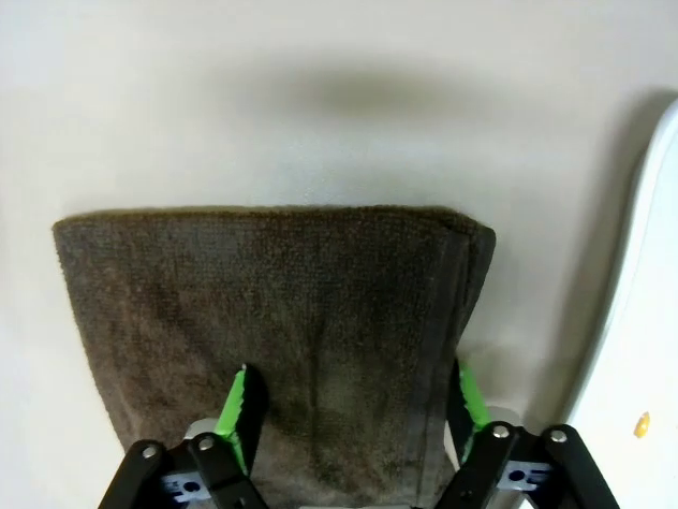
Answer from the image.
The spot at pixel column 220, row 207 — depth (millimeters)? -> Close to 134 millimeters.
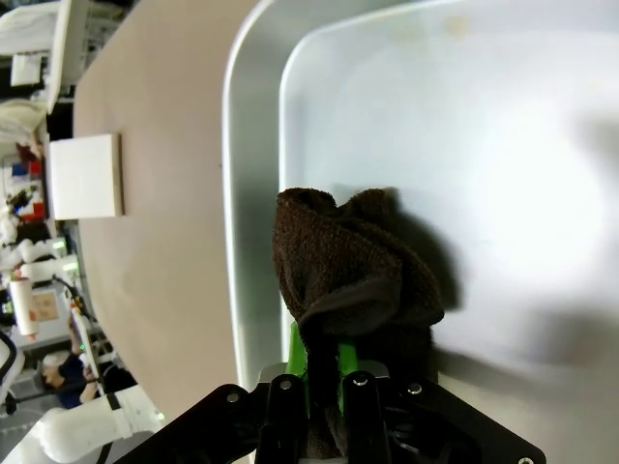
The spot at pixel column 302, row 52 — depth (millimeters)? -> Close to 149 millimeters.
